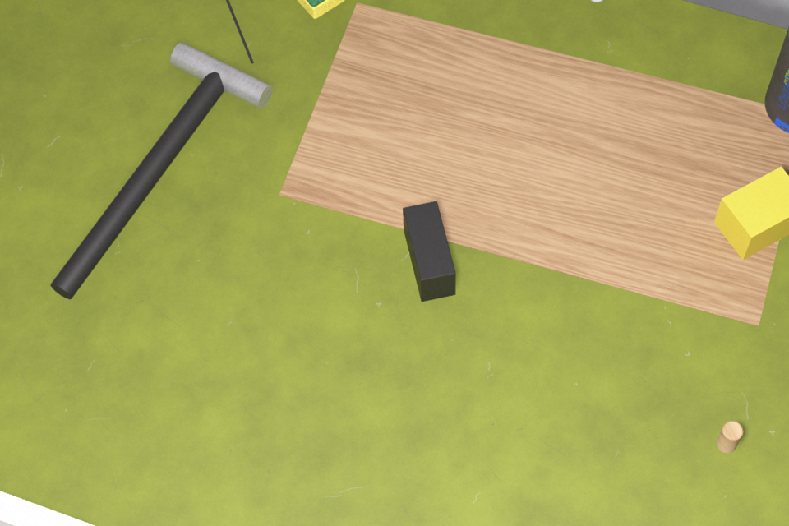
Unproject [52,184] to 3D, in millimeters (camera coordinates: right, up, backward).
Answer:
(-350, 80, -1587)

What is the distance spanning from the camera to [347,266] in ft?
5.038

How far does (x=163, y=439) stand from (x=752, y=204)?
0.606 meters

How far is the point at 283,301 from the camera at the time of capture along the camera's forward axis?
1.521m

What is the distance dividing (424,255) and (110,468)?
0.356 metres

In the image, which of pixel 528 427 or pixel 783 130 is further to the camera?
pixel 783 130

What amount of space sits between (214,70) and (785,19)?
3.756ft

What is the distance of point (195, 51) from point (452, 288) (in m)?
0.382

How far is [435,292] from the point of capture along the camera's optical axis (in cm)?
150.3

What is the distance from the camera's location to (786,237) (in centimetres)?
153.5

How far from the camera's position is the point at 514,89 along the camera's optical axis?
1621mm

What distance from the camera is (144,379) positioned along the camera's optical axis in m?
1.488

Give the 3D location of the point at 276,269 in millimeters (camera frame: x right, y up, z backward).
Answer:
(-117, -6, -1537)

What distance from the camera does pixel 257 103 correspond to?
160.3 centimetres

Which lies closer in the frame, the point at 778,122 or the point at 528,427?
the point at 528,427

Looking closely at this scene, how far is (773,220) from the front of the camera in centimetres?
148.9
